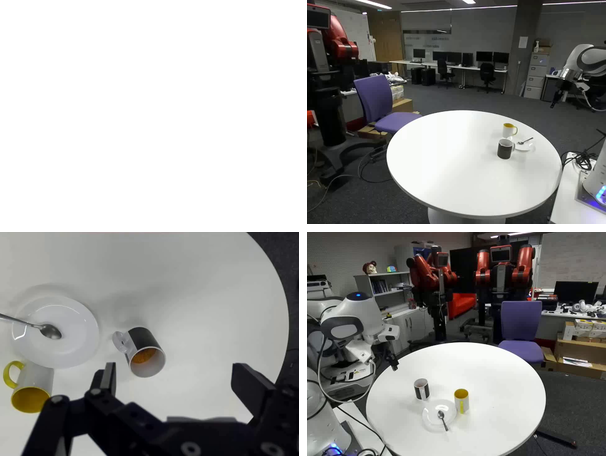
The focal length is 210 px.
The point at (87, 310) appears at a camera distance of 46.4 centimetres.
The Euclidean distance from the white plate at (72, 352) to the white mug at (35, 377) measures 10.2 centimetres.
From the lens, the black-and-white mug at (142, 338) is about 49.6 centimetres away.
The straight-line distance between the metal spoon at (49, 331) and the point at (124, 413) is 44.0 centimetres.
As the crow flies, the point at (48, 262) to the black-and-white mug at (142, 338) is 25.1 centimetres.
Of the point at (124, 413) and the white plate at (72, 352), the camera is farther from the white plate at (72, 352).
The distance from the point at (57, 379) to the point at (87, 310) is 22.5 centimetres.
